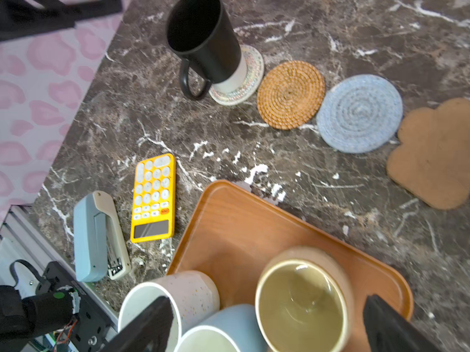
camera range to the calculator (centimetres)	35
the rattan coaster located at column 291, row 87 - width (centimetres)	11
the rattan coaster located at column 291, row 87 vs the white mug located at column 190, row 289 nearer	white mug
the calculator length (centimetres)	14
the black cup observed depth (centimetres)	27
